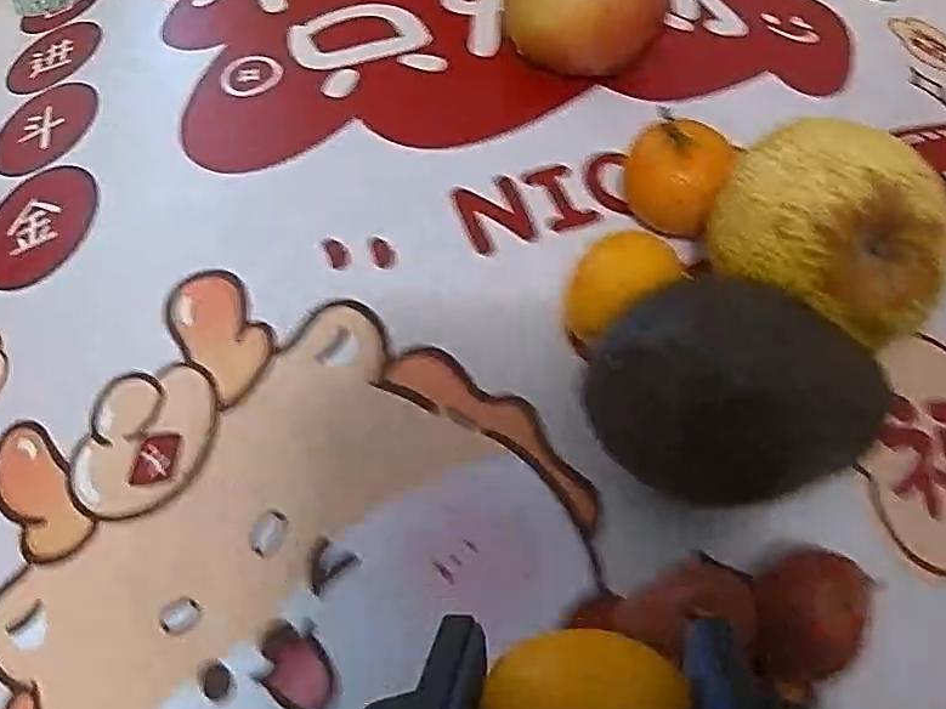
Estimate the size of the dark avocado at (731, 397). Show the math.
True size ≈ 5.5 cm
Endpoints: (662, 493), (801, 302)
Size in the image = √((801 - 662)² + (493 - 302)²) = 236 px
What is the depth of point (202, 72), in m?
0.259
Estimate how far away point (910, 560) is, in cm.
19.3
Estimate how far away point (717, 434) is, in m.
0.157
